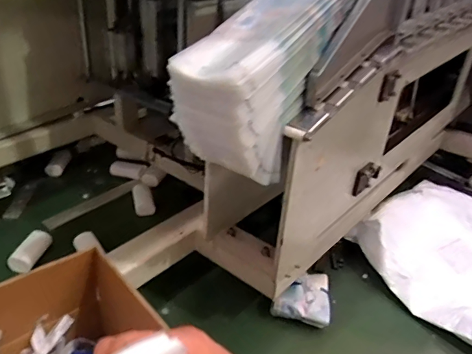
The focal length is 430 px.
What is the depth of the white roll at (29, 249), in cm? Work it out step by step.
Edges: (47, 232), (12, 271)
Physical size ≈ 14.9 cm
Size in pixels = sqrt((47 - 12)^2 + (271 - 232)^2) = 52 px
Depth = focal length * physical size / size in pixels = 430 * 14.9 / 52 = 123.2 cm
